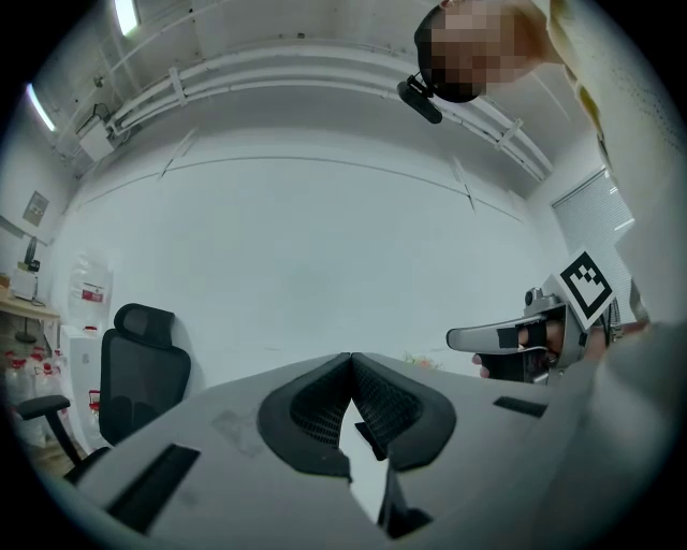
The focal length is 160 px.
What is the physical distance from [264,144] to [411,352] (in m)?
1.545

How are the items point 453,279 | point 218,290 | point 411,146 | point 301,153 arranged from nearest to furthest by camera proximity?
point 218,290
point 453,279
point 301,153
point 411,146

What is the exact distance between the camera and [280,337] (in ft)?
1.977

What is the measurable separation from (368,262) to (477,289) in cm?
67.7

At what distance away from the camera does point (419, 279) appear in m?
0.758

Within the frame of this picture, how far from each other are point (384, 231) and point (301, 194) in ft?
1.579

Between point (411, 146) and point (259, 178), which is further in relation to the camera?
point (411, 146)

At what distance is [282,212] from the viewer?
75.4 centimetres

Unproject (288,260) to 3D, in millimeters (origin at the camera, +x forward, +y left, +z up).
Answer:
(694, 257, 64)

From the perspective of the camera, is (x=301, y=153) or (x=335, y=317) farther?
(x=301, y=153)

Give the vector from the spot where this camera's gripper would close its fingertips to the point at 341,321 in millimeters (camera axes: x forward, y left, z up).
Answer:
(546, 26, -140)

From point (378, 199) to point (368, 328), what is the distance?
26.96 inches

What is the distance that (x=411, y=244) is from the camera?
0.806m

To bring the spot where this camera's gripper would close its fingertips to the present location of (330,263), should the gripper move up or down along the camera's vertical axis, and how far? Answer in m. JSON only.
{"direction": "up", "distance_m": 0.103}

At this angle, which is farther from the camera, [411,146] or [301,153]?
[411,146]

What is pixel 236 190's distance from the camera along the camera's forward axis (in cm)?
75.5

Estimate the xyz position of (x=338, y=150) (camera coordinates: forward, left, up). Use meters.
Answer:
(0.943, 0.052, 0.837)

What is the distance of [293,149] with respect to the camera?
0.894m

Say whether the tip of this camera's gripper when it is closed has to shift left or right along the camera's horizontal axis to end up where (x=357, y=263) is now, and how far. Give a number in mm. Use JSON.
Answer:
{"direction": "right", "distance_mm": 45}

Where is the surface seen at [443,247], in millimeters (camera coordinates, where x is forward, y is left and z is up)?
(836, -551, 154)

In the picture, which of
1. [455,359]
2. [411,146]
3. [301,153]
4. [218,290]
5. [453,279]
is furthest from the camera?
[411,146]

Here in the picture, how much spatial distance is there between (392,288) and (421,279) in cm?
16.7

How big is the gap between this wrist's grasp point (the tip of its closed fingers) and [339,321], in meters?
0.564

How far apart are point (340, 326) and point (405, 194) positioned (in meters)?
0.833

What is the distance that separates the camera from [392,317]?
2.262ft

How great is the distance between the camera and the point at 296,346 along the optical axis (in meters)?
0.603

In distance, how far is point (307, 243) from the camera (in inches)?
28.65
